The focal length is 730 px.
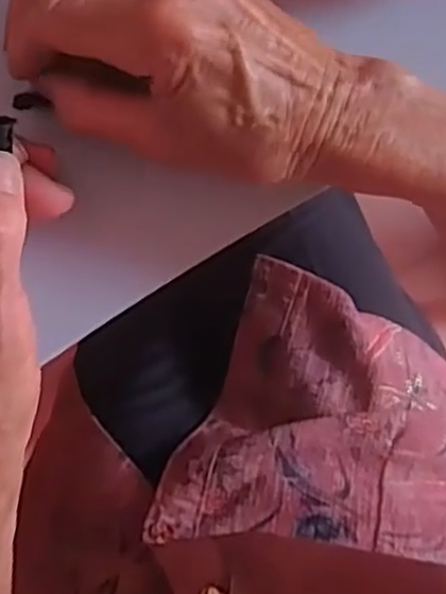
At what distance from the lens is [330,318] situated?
0.436 metres

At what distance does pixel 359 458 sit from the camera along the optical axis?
0.429 metres

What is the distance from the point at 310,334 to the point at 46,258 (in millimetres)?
197

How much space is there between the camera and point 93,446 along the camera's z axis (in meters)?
0.453

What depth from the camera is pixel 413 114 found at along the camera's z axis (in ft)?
0.812

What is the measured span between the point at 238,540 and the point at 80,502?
11.4cm

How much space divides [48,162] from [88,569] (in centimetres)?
24.2

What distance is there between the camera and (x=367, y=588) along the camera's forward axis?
1.131 feet

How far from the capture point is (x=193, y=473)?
1.398ft

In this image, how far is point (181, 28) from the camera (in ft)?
0.682

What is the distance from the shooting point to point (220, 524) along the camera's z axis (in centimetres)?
42.3

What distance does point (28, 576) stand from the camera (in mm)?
436

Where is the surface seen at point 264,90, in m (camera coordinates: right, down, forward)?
(0.014, -0.067, 0.228)

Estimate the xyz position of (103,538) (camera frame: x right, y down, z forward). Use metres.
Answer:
(-0.062, 0.121, 0.427)

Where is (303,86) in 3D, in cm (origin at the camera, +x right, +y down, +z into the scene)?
(2.7, -7.0, 23.3)

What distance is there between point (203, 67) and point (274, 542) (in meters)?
0.233
